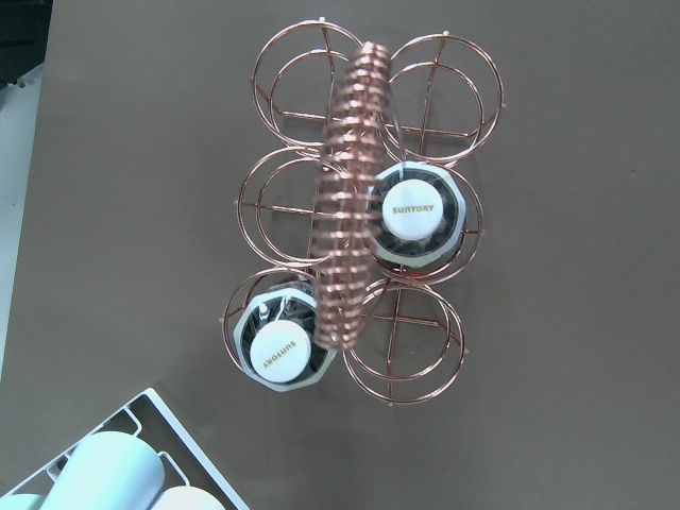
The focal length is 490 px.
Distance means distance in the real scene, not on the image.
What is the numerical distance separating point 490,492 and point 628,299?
0.723ft

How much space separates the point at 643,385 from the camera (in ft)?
1.48

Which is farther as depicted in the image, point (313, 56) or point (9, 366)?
point (9, 366)

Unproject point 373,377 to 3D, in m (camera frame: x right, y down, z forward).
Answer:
(0.031, 0.114, 0.469)

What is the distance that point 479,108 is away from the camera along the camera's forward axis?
445 millimetres

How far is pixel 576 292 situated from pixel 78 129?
1.616ft

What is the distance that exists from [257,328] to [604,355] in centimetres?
34.5

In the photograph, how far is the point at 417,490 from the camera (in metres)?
0.47

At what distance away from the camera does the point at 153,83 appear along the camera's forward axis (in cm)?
46.6

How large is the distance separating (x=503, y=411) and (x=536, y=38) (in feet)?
1.12

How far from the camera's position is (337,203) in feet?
0.77

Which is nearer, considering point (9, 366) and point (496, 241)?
point (496, 241)

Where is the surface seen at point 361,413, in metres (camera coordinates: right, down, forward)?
(0.020, 0.148, 0.471)

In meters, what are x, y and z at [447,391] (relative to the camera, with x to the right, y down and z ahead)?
(0.101, 0.125, 0.464)

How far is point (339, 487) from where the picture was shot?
47.6 centimetres

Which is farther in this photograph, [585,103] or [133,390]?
[133,390]

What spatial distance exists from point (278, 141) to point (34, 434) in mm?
380

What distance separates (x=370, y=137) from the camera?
0.23 meters

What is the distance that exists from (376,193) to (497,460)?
1.081 ft

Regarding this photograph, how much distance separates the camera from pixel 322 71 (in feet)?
1.50

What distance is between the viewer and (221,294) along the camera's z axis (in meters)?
0.47
